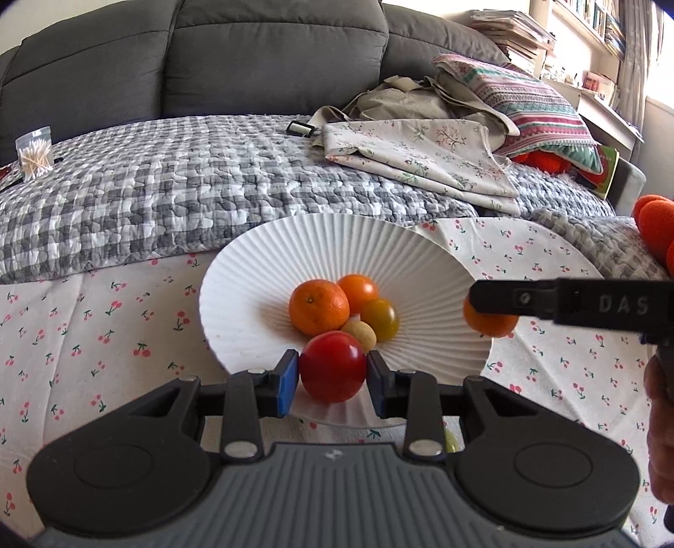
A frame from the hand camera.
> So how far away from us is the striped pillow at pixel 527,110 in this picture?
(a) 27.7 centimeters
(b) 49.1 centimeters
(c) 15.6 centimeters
b
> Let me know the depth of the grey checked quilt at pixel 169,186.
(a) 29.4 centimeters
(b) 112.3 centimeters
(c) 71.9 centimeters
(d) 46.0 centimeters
a
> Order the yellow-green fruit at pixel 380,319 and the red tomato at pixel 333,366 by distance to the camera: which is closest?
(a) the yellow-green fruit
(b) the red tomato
b
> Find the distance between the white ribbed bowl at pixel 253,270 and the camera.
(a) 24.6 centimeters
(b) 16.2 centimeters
a
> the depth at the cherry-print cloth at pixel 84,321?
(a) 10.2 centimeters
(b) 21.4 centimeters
b
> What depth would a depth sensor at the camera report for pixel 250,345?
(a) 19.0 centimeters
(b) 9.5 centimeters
a
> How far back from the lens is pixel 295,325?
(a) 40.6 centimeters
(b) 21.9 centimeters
b
